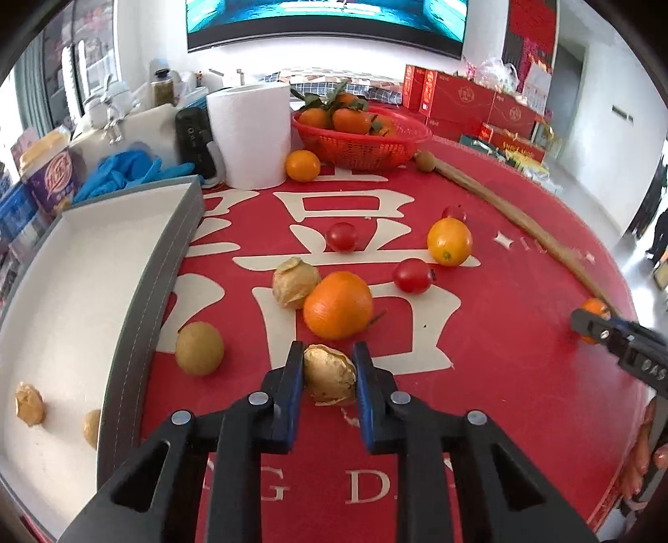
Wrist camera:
Is point 411,83 at less than 83 centimetres from the camera? (Y/N)
N
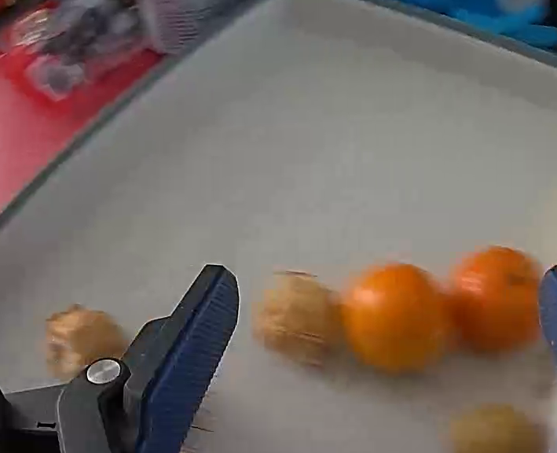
Is point 300,336 at less than 6.9 centimetres from the camera? (Y/N)
N
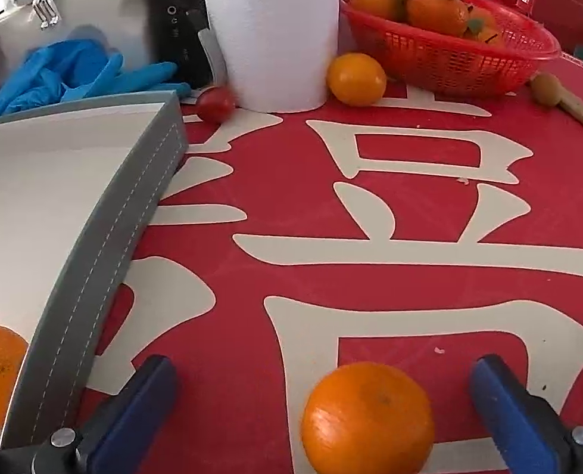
Is point 418,258 at less than 9 centimetres from the camera? (Y/N)
N
